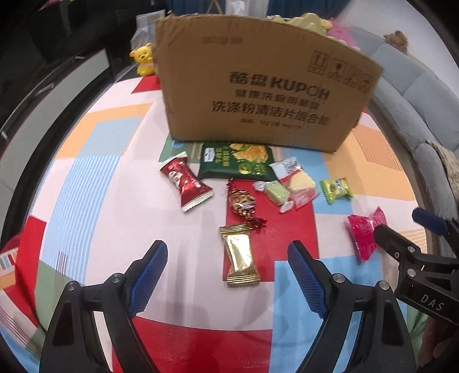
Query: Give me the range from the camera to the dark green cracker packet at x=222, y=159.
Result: ~18.8 centimetres
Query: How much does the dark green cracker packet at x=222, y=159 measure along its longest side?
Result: ~8.2 centimetres
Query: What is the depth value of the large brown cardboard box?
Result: ~13.4 centimetres
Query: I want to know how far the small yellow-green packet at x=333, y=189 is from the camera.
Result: ~18.2 centimetres
